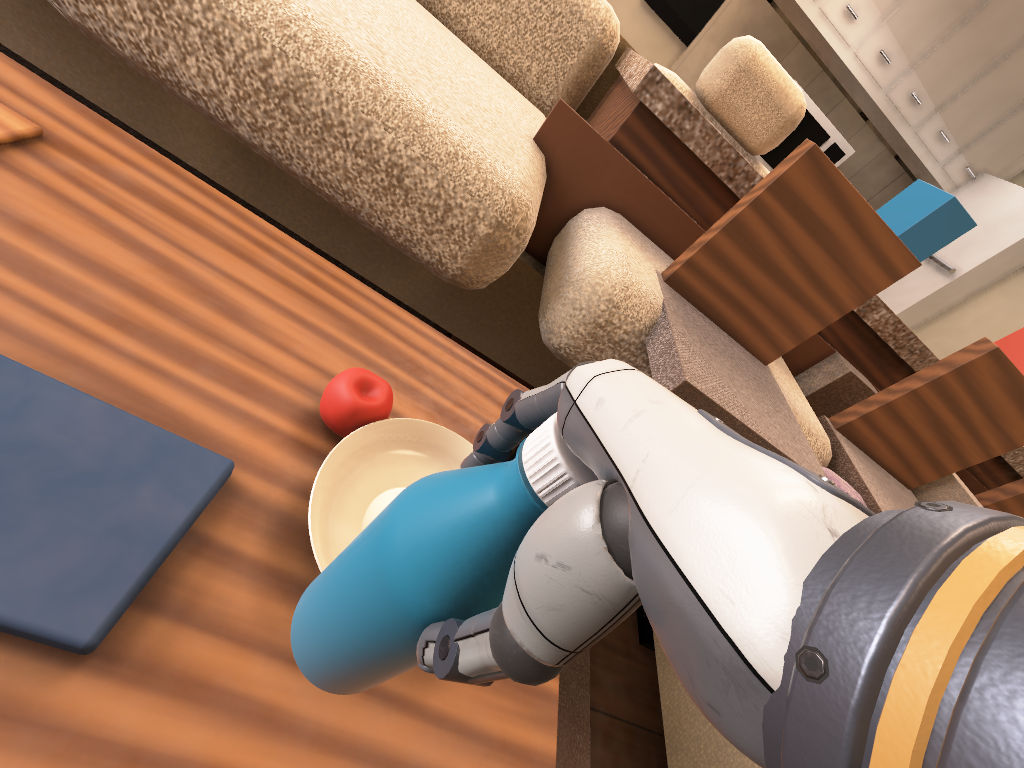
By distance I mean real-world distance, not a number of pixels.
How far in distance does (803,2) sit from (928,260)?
1865mm

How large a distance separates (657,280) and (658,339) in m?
0.191

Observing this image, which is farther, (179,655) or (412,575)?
(179,655)

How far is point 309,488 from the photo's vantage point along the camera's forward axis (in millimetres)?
453

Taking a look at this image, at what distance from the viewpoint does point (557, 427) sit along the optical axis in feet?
0.444

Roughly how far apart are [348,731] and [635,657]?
1041mm

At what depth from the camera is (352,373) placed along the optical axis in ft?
1.594

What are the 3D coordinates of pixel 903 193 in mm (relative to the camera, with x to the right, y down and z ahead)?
(1205, -586, 1322)

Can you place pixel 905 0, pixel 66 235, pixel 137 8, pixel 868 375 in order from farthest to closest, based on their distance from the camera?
pixel 905 0, pixel 868 375, pixel 137 8, pixel 66 235

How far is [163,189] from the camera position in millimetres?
568

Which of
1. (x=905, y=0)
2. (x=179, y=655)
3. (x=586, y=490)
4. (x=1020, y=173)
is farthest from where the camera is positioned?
(x=1020, y=173)

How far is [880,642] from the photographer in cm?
5.0

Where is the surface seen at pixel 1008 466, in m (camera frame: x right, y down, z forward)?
(1.703, 0.283, 1.474)

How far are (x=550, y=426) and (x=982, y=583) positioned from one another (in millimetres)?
96

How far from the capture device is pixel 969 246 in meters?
2.785

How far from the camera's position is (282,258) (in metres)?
0.622

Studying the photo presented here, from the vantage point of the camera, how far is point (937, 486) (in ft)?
3.919

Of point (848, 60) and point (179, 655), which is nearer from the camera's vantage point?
point (179, 655)

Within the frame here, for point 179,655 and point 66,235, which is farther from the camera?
point 66,235

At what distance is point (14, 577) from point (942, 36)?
4324 millimetres

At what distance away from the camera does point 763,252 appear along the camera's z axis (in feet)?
2.890

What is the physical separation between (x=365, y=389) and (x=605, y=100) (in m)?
1.383

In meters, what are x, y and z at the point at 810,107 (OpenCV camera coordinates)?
(2.013, -1.865, 2.897)
